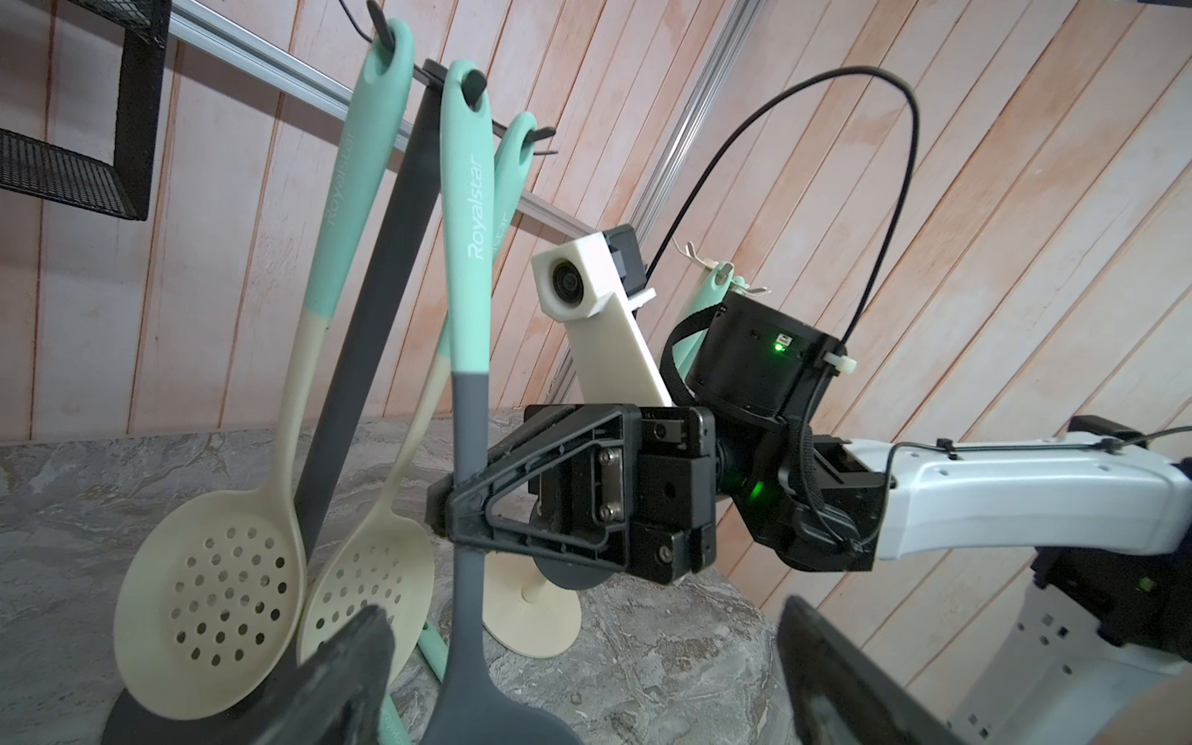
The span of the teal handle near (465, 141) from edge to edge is 0.7 inches.
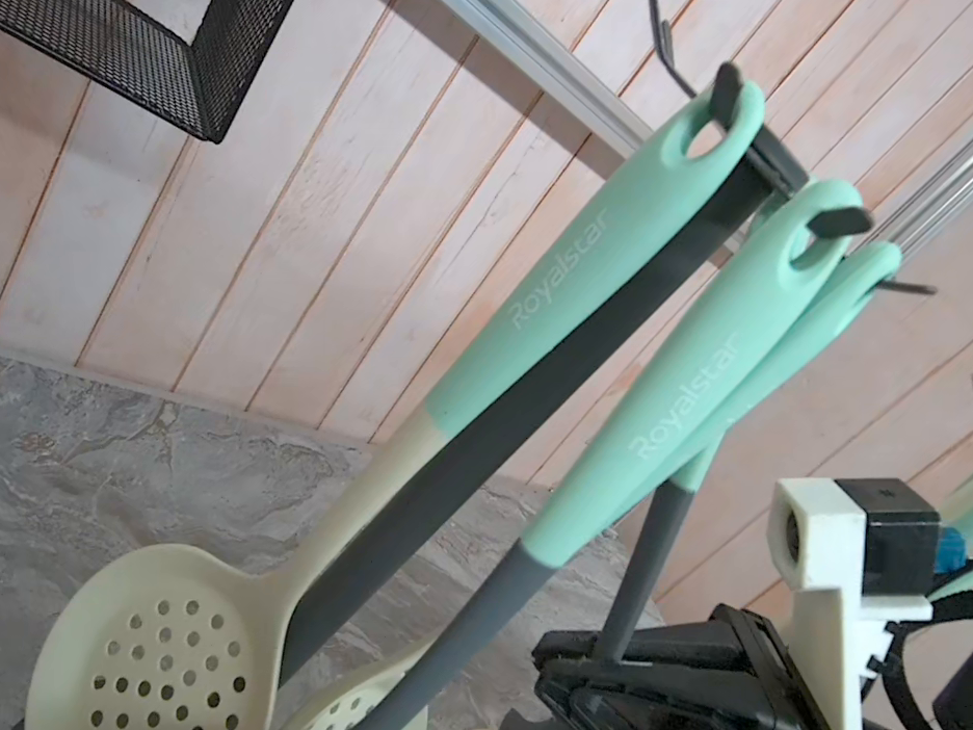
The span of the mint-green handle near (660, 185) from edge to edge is 0.7 inches.
